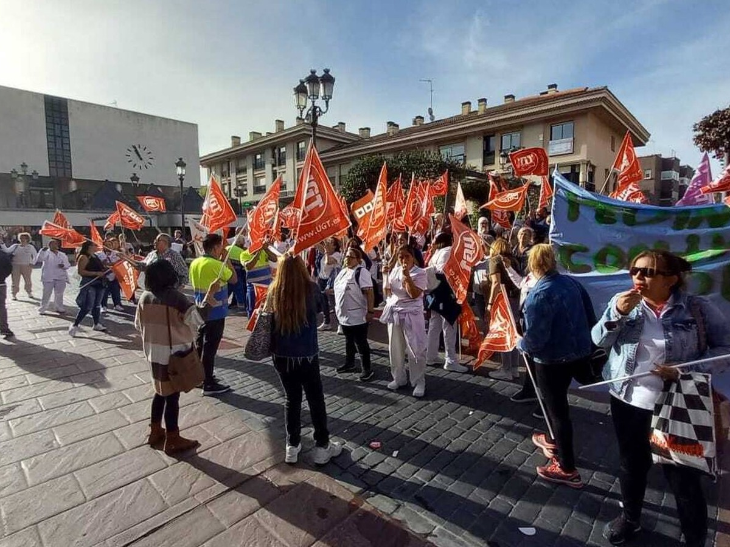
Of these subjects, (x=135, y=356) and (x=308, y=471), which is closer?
(x=308, y=471)

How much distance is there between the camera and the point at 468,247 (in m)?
5.62

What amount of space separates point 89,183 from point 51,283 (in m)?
48.6

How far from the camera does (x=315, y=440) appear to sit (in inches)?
145

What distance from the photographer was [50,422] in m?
4.47

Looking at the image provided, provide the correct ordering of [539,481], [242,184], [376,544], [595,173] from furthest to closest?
[242,184] → [595,173] → [539,481] → [376,544]

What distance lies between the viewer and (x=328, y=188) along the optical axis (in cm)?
465

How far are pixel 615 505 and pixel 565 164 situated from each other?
104 feet

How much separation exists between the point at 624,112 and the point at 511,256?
34255 mm

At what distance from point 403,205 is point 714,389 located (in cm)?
871

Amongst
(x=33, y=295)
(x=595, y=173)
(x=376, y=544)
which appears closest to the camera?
(x=376, y=544)

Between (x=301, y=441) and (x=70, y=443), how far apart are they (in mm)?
2136

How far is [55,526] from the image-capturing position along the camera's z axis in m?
2.96

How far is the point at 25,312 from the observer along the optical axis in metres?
10.3

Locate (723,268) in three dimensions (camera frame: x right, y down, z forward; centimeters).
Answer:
(344, -5, 417)

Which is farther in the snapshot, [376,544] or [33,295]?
[33,295]

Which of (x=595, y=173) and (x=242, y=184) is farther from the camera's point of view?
(x=242, y=184)

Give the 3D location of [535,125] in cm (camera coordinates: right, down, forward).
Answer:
(1250, -1086, 3185)

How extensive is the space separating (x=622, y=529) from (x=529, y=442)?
126 centimetres

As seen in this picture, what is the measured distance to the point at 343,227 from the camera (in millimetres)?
4563

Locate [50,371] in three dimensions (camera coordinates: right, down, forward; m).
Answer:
(-4.34, 1.35, 6.00)

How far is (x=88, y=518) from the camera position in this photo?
3037 millimetres

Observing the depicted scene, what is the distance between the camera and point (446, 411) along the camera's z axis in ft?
15.3
